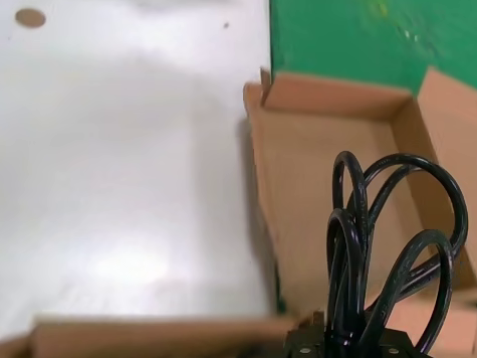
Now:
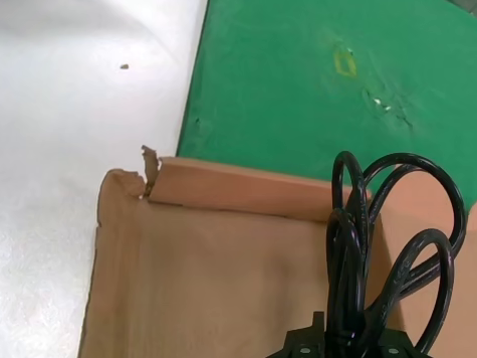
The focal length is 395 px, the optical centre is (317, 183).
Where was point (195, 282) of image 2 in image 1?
[300, 155]
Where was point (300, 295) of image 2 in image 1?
hidden
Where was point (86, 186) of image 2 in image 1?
[223, 102]
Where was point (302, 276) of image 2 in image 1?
[367, 153]
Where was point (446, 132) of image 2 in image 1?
[466, 53]
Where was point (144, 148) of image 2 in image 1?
[260, 68]
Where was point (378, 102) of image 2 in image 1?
[407, 33]
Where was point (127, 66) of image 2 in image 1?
[227, 25]
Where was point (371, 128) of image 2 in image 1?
[404, 54]
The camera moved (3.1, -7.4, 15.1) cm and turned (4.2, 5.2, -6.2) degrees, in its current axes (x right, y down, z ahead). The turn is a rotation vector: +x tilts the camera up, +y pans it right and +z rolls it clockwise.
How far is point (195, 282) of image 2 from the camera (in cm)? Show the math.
Same point in image 1: (300, 155)
Lens distortion: small
With the camera's turn undone = (300, 155) rotated by (-4.2, -5.2, 6.2) degrees = (266, 180)
Parallax in y = 180 − 282 = -102 px
Pixels from centre = 180 − 183 = -3 px
Depth = (focal length × move down − pixels from centre × move ahead) / parallax = (395 × (-7.4) − (-3) × 15.1) / (-102) = (-2923 − (-45.3)) / (-102) = -2877.7 / (-102) = 28.2 cm
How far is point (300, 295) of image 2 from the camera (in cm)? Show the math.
Same point in image 1: hidden, so can't triangulate
Depth ≈ 31.8 cm
